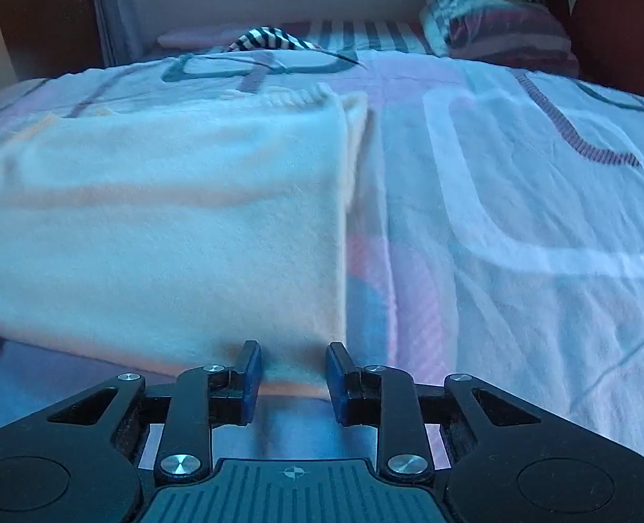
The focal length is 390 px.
Q: Need the farther of the black-and-white striped cloth and the spot at 431,311 from the camera.
A: The black-and-white striped cloth.
Q: How much is the distance from the spot at 236,163 to the spot at 207,51?
A: 147.2 cm.
